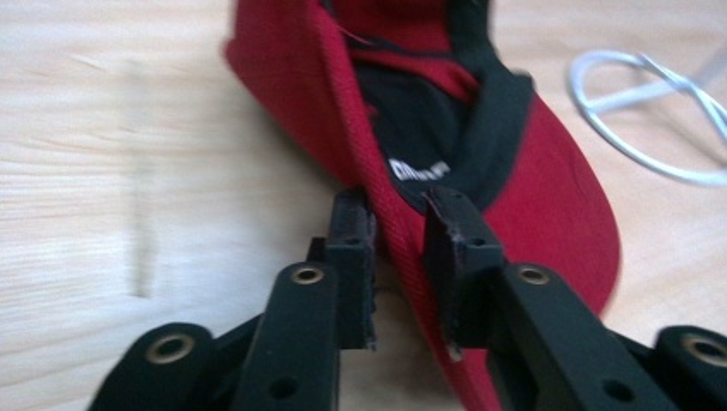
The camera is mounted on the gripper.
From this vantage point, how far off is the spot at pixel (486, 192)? Roughly 20.0cm.
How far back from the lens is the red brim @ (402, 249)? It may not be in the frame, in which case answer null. Close to 10.1cm.
